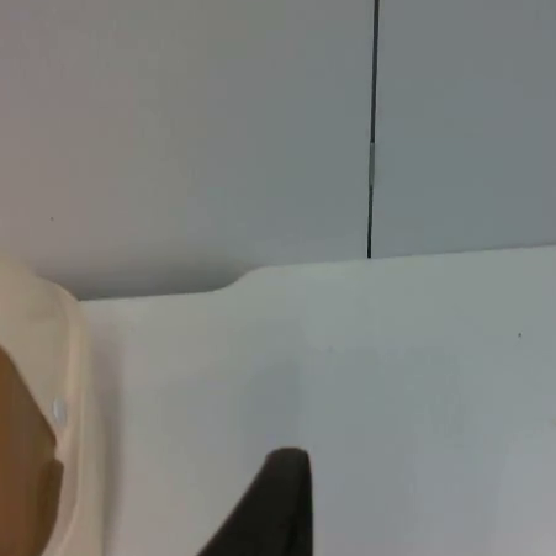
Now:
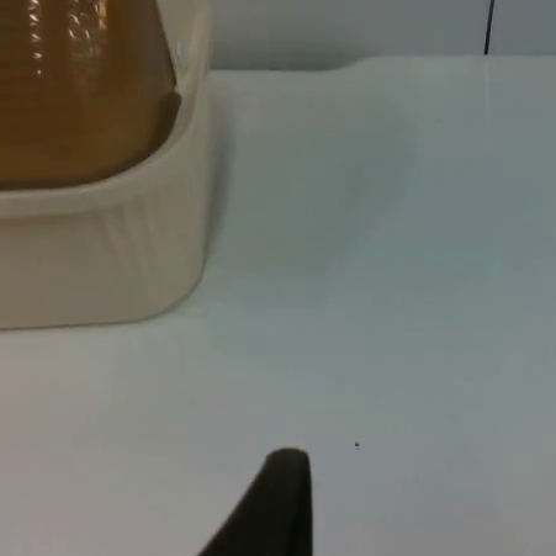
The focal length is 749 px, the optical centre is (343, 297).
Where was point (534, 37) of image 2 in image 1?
[412, 239]
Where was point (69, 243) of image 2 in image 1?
out of view
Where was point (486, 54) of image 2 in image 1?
[369, 258]
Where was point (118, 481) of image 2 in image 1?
out of view
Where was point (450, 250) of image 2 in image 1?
[354, 524]
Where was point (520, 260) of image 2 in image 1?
[422, 529]
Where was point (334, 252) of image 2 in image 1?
hidden
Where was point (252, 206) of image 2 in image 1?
[149, 487]
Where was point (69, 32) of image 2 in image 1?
out of view
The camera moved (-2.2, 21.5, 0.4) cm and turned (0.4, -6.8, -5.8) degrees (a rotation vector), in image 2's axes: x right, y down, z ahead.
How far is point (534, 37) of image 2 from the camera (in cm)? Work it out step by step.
Match in image 1: (412, 239)
Lens distortion: small
With the camera's turn undone = (412, 239) rotated by (-0.4, 6.8, 5.8) degrees = (508, 255)
Parallax in y = 255 - 37 = 218 px
Pixels from centre = 255 - 297 = -42 px
Depth = (focal length · move down - pixels from centre · move ahead) / parallax = (749 · 21.5 - (-42) · 0.4) / 218 = (16103.5 - (-16.8)) / 218 = 16120.3 / 218 = 73.9 cm
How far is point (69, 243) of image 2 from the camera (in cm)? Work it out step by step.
Match in image 1: out of view, so can't triangulate
Depth by eye ≈ 44.9 cm
